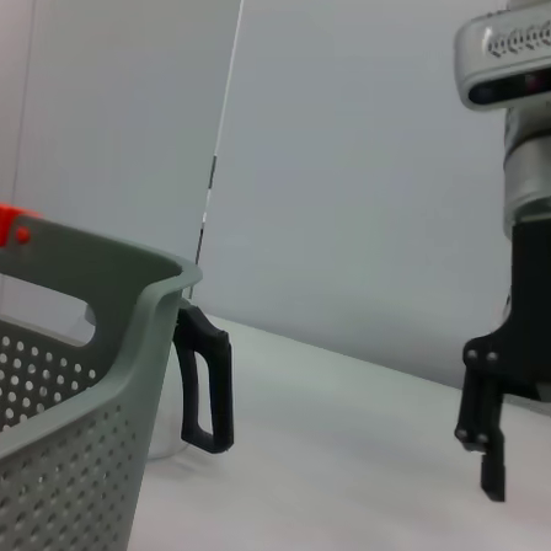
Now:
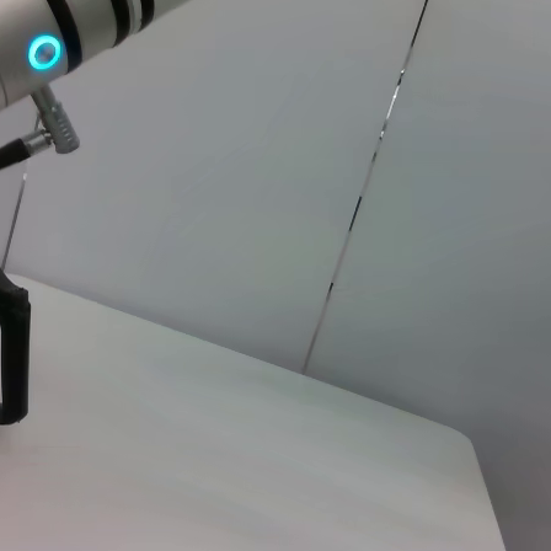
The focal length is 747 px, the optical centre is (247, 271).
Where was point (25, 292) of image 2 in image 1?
[225, 334]
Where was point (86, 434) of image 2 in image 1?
[285, 460]
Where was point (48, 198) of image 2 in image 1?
[225, 240]
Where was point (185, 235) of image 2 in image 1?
[354, 265]
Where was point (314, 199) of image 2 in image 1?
[482, 220]
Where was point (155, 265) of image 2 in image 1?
[328, 295]
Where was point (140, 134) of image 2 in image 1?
[306, 173]
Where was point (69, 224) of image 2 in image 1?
[245, 262]
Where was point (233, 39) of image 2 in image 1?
[389, 75]
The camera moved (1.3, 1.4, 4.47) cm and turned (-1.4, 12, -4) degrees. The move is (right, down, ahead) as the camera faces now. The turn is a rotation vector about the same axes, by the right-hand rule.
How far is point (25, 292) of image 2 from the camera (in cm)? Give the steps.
Match in image 1: (225, 334)
Lens distortion: small
With the camera's turn undone = (225, 334) rotated by (1.4, -12, 4) degrees = (61, 310)
Parallax in x = 61 - 25 = 36 px
Pixels from centre = 61 - 247 = -186 px
Depth = (focal length * move right - pixels from centre * move ahead) / parallax = (747 * 1.3 - (-186) * 4.47) / 36 = (971.1 - (-831.42)) / 36 = 1802.52 / 36 = 50.1 cm
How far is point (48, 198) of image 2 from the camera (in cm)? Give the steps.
Match in image 1: (225, 240)
Lens distortion: small
With the camera's turn undone = (225, 240) rotated by (1.4, -12, 4) degrees = (68, 213)
Parallax in x = 68 - 48 = 20 px
Pixels from centre = 68 - 247 = -179 px
Depth = (focal length * move right - pixels from centre * move ahead) / parallax = (747 * 1.3 - (-179) * 4.47) / 20 = (971.1 - (-800.13)) / 20 = 1771.23 / 20 = 88.6 cm
